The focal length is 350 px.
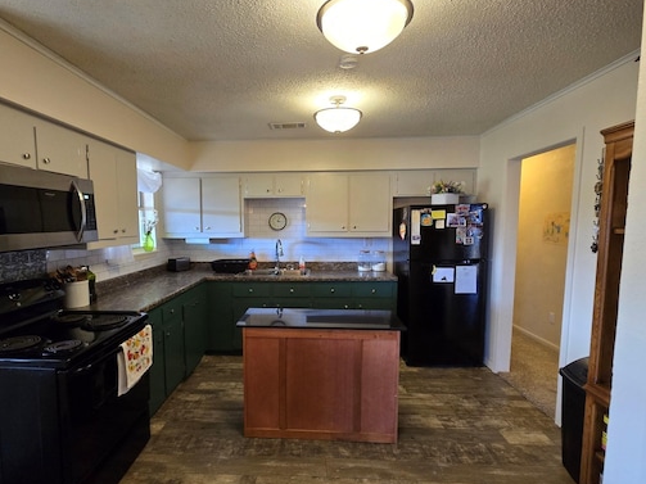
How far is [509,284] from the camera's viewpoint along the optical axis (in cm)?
356

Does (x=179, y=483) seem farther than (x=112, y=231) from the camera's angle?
No

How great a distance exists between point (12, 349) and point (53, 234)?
0.60 meters

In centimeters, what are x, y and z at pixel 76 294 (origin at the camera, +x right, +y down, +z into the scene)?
(-177, 38, 236)

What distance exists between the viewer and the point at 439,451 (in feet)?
7.58

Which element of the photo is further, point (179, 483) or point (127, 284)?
point (127, 284)

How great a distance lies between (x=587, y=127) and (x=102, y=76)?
322cm

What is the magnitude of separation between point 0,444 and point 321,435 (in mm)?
1753

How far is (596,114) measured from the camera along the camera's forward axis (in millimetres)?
2422

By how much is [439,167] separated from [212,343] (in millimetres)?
3232

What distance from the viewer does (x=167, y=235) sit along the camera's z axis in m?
4.09

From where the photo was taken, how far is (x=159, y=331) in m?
2.64

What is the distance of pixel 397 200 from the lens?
4356mm

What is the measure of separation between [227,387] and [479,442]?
6.71 feet

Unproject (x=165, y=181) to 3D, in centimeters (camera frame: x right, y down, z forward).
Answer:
(-189, -71, 405)

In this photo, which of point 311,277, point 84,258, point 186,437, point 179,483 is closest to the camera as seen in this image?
point 179,483

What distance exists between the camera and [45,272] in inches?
89.5

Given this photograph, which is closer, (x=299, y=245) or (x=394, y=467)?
(x=394, y=467)

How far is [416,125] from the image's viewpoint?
358 cm

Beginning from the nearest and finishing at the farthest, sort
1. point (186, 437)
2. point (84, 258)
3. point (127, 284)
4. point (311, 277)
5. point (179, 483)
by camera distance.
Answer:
point (179, 483), point (186, 437), point (84, 258), point (127, 284), point (311, 277)

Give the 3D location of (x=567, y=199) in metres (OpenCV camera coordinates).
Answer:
(2.71, -0.46, 4.17)

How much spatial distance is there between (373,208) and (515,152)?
1481 mm

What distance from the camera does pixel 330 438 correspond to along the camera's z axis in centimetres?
236
